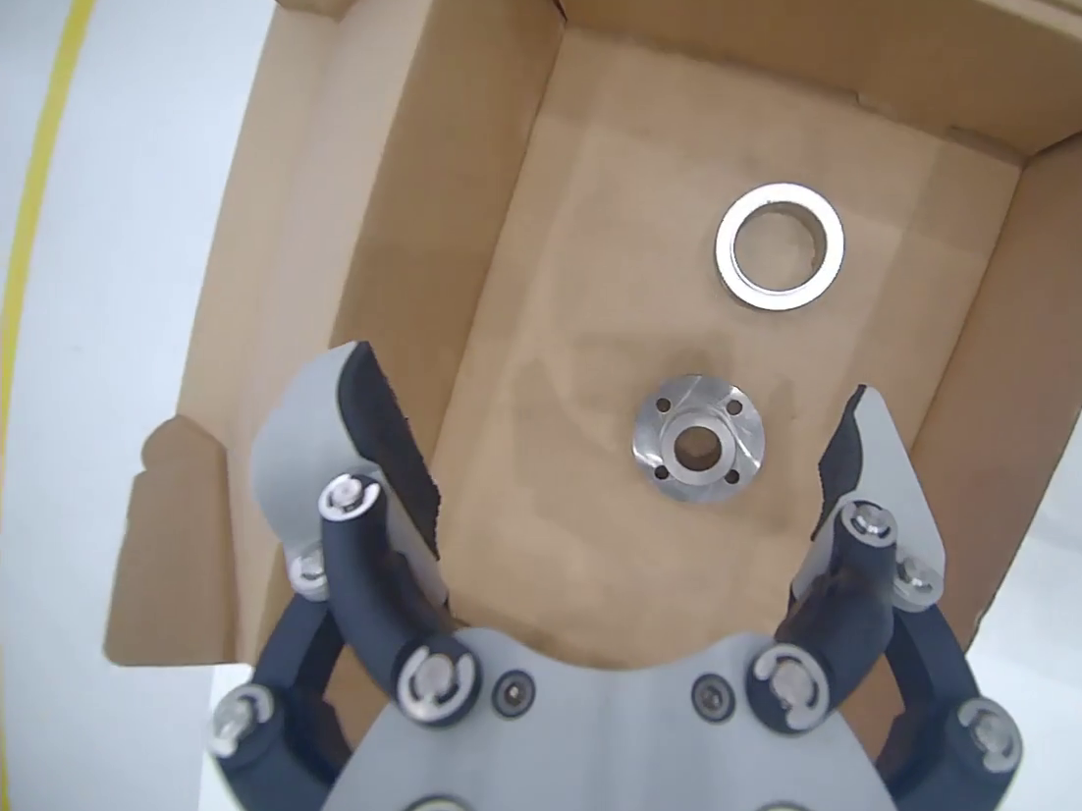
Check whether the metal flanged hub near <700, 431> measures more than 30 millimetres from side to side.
Yes

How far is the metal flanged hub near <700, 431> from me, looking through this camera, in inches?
8.1 inches or so.

